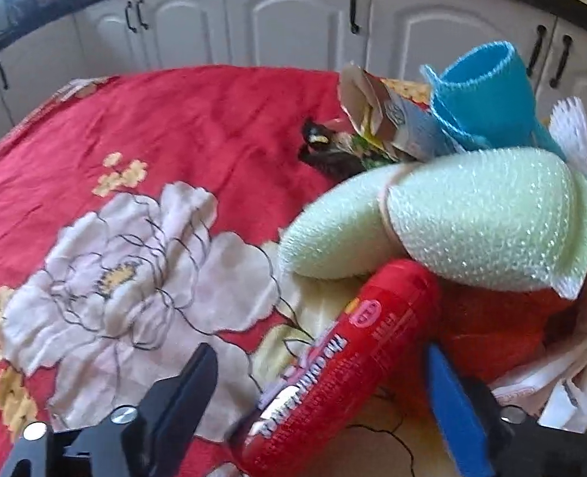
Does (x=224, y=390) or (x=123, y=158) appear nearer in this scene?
(x=224, y=390)

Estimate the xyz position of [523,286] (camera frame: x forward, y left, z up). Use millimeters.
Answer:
(77, -64, -12)

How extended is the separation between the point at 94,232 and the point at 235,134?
126 millimetres

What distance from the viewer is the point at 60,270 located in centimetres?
16.1

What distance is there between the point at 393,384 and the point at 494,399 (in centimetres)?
4.6

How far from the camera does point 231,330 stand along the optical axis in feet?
0.45

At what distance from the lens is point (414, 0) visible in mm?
536

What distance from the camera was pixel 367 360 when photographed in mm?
96

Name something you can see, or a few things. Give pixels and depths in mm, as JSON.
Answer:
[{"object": "red tube", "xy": [343, 372], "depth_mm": 94}, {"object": "counter", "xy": [43, 225], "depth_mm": 191}]

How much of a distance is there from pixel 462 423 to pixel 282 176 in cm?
17.1

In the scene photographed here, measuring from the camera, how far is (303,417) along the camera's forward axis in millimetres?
88

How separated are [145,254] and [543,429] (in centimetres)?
18.4

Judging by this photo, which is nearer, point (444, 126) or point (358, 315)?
point (358, 315)

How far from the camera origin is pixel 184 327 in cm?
13.9

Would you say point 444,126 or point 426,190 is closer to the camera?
point 426,190

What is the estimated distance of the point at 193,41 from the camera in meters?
0.87

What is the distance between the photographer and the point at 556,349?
0.314 ft

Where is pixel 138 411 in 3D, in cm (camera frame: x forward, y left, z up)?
(7.3, 4.2, -4.4)
